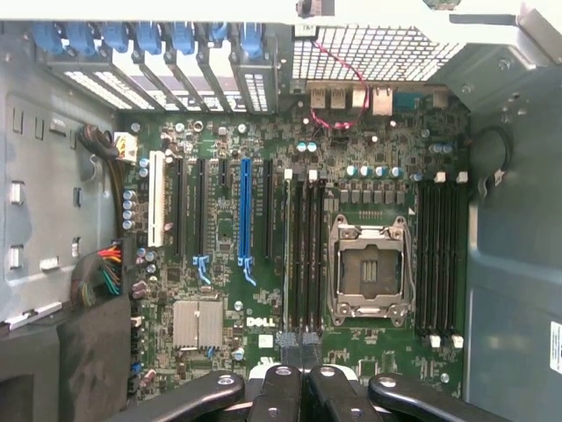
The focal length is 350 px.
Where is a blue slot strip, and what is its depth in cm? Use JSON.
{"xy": [79, 31], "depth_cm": 20.2}
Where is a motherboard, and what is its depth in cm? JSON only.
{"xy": [277, 226], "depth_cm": 32.5}
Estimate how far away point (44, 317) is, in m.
0.222
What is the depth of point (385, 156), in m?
0.325
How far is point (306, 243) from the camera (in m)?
0.323
